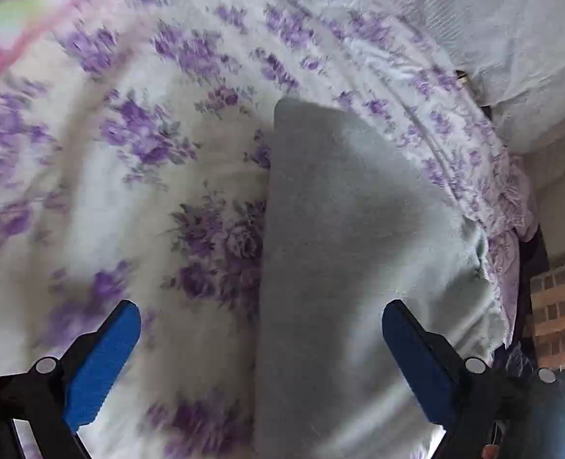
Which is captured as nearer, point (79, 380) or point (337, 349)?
point (79, 380)

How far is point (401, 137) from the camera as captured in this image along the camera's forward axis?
36.6cm

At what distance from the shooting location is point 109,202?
127 millimetres

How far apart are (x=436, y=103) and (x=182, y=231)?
0.440m

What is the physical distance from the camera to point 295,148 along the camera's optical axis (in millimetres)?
165

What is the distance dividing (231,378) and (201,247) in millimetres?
74

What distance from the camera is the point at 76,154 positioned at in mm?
118

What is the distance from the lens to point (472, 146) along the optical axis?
1.587ft

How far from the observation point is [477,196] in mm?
525

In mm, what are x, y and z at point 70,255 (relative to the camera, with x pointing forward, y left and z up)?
(107, 94, -12)

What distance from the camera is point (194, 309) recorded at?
0.143 metres

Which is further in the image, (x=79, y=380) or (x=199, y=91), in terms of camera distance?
(x=199, y=91)

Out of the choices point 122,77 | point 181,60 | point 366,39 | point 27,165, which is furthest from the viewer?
point 366,39

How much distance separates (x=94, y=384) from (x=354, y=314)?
110 millimetres

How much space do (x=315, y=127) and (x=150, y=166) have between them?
0.097 m

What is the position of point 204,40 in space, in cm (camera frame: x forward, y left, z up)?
(20.7, 6.3, 16.0)

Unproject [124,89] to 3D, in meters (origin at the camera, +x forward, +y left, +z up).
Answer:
(0.145, 0.094, 0.085)

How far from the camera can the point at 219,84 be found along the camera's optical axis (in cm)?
20.3

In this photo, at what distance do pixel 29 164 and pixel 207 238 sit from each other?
0.104 m

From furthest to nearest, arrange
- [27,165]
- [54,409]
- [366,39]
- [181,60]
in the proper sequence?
[366,39] > [181,60] > [27,165] > [54,409]

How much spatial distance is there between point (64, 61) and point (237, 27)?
0.581ft

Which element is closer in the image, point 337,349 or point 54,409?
point 54,409

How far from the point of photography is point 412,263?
5.91 inches
